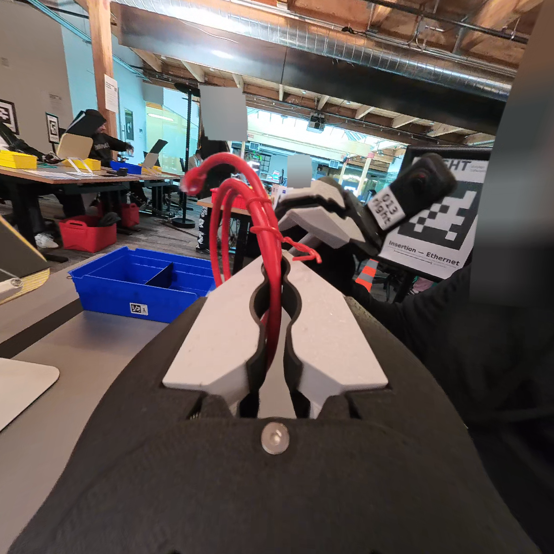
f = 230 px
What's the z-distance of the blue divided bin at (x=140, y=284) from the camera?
roughly 51.6 centimetres
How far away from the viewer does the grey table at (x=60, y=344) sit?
roughly 45.5 centimetres
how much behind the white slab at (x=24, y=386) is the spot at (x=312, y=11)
roughly 277.1 centimetres
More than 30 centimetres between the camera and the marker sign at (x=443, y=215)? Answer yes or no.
yes
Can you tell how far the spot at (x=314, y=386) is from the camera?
roughly 6.8 centimetres
